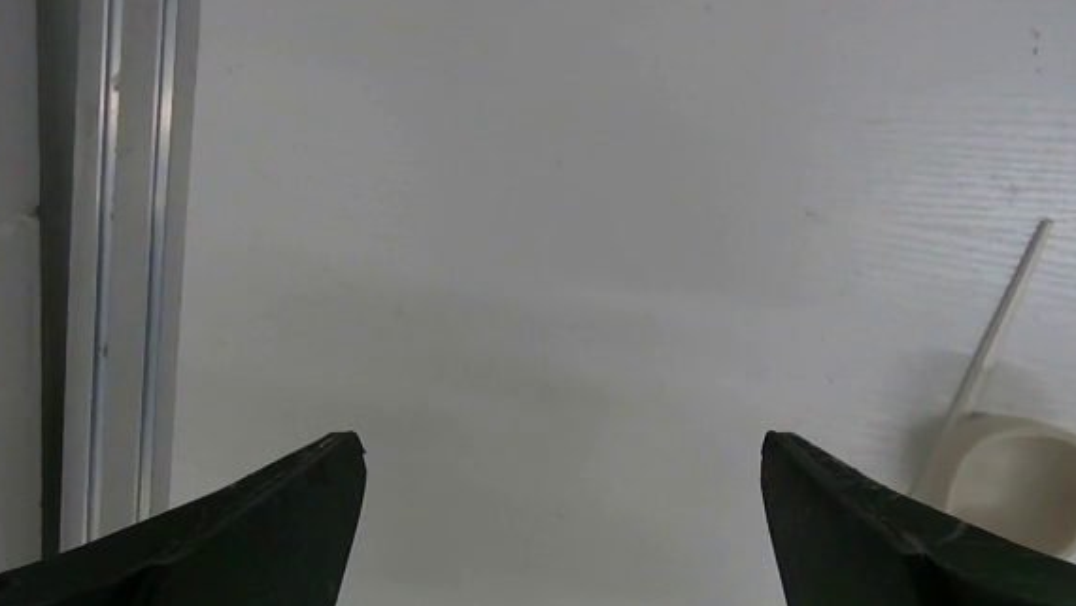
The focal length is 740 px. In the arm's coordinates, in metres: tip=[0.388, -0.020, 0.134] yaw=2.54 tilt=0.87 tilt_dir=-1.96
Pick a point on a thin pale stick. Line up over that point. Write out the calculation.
Thin pale stick: pixel (997, 323)
Going straight down, the gripper lands at: (651, 396)
Error right in the image ≈ 0.112 m
Error up in the image ≈ 0.025 m
Image right, in the arm's axes = (cos(yaw), sin(yaw)) = (cos(2.54), sin(2.54)) = (-0.824, 0.566)
Image up, in the arm's axes = (-sin(yaw), cos(yaw)) = (-0.566, -0.824)
Move = error right · image right + error up · image up = 0.112 · (-0.824, 0.566) + 0.025 · (-0.566, -0.824) = (-0.106, 0.043) m
New position = tip + move = (0.388, -0.020) + (-0.106, 0.043) = (0.282, 0.023) m
Length of the move = √((-0.106)² + 0.043²) = 0.114 m
Lined up already (within 0.02 m)? 0.114 ≥ 0.02, so no
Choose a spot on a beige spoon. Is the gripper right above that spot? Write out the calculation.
Beige spoon: pixel (1025, 486)
Going straight down, the gripper lands at: (651, 396)
Error right in the image ≈ 0.119 m
Error up in the image ≈ -0.026 m
Image right, in the arm's axes = (cos(yaw), sin(yaw)) = (cos(2.54), sin(2.54)) = (-0.824, 0.566)
Image up, in the arm's axes = (-sin(yaw), cos(yaw)) = (-0.566, -0.824)
Move = error right · image right + error up · image up = 0.119 · (-0.824, 0.566) + (-0.026) · (-0.566, -0.824) = (-0.083, 0.089) m
New position = tip + move = (0.388, -0.020) + (-0.083, 0.089) = (0.305, 0.069) m
Length of the move = √((-0.083)² + 0.089²) = 0.122 m
Lined up (within 0.02 m)? 0.122 ≥ 0.02, so no
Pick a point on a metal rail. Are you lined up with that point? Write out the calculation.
Metal rail: pixel (117, 208)
Going straight down, the gripper lands at: (651, 396)
Error right in the image ≈ -0.247 m
Error up in the image ≈ 0.082 m
Image right, in the arm's axes = (cos(yaw), sin(yaw)) = (cos(2.54), sin(2.54)) = (-0.824, 0.566)
Image up, in the arm's axes = (-sin(yaw), cos(yaw)) = (-0.566, -0.824)
Move = error right · image right + error up · image up = -0.247 · (-0.824, 0.566) + 0.082 · (-0.566, -0.824) = (0.157, -0.207) m
New position = tip + move = (0.388, -0.020) + (0.157, -0.207) = (0.545, -0.227) m
Length of the move = √(0.157² + (-0.207)²) = 0.260 m
Lined up (within 0.02 m)? 0.260 ≥ 0.02, so no
